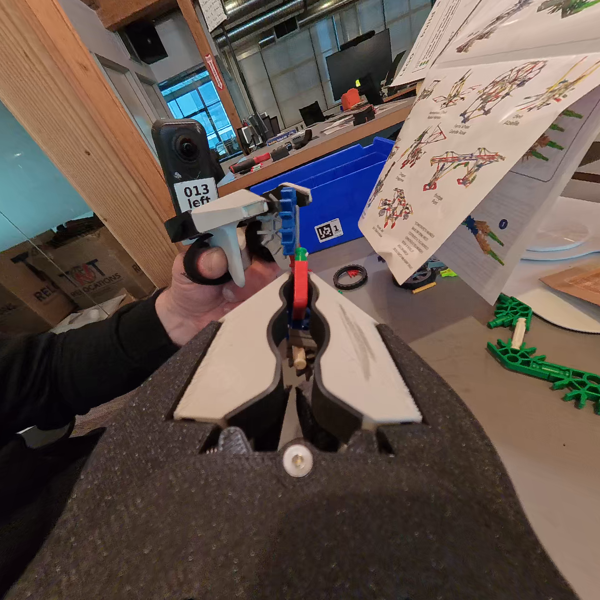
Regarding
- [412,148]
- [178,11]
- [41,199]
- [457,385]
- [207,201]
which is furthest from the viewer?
[178,11]

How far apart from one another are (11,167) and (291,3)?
5660mm

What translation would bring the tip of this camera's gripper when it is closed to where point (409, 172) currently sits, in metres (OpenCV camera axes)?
(0.089, -0.089, 0.052)

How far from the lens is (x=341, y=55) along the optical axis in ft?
15.58

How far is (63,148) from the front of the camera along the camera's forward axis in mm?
615

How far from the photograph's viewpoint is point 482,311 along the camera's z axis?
0.23 m

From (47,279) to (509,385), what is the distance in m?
3.59

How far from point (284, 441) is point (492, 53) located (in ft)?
1.07

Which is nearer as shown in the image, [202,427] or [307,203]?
[202,427]

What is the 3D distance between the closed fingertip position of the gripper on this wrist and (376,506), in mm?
120

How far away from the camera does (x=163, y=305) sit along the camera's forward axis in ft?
0.81

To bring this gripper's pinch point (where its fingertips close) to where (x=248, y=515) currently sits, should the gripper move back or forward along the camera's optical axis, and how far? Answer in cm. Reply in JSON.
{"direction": "back", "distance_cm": 10.9}

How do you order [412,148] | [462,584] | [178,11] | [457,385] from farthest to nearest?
[178,11] → [412,148] → [457,385] → [462,584]

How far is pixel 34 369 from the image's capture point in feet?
0.96

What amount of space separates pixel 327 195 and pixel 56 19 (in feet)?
2.52

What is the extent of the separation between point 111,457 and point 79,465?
352 mm

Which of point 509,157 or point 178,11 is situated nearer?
point 509,157

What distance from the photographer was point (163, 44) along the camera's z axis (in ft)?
14.64

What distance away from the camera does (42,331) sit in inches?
92.98

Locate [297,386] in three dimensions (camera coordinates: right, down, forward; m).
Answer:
(-0.002, 0.078, 0.228)

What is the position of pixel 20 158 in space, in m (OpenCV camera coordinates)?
(-2.006, -1.013, 1.807)

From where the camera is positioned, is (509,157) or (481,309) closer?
(509,157)

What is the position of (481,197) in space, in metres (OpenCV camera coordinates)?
(0.099, -0.056, 0.137)

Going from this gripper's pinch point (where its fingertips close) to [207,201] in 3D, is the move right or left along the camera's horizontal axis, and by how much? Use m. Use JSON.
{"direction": "left", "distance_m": 0.095}

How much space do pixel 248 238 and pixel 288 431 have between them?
0.16m

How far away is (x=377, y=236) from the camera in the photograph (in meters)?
0.21

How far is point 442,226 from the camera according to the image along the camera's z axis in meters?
0.15
